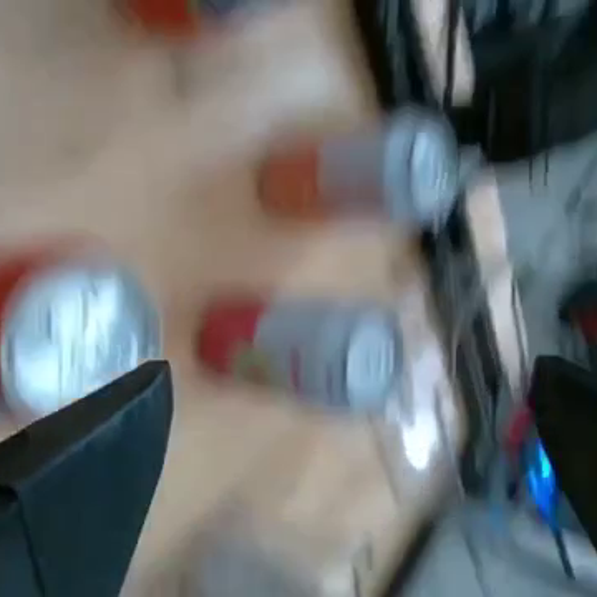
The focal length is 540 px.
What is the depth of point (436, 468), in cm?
58.8
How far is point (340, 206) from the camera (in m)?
0.34
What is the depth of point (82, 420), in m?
0.08
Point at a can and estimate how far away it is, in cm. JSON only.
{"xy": [317, 347], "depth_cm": 28.0}
